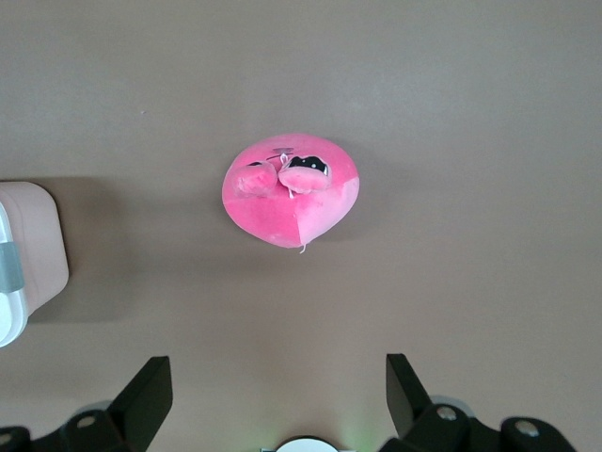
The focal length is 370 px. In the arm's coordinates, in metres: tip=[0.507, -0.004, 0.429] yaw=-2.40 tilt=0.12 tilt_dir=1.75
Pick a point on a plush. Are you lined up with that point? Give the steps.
Plush: pixel (292, 185)
Spot straight below the gripper: (306, 225)
Offset right in the picture ≈ -0.014 m
Offset up in the picture ≈ 0.052 m
Picture right, in the arm's axes = (cos(yaw), sin(yaw)) = (cos(-2.40), sin(-2.40)) = (-0.737, -0.675)
Picture up, in the arm's axes = (-sin(yaw), cos(yaw)) = (0.675, -0.737)
Move = offset right · picture right + offset up · picture up = -0.014 · (-0.737, -0.675) + 0.052 · (0.675, -0.737) = (0.045, -0.029) m
Target = tip + move = (0.507, -0.004) + (0.045, -0.029) = (0.552, -0.033) m
Distance to move = √(0.045² + (-0.029)²) = 0.054 m
Lined up (within 0.02 m)? 0.054 ≥ 0.02, so no
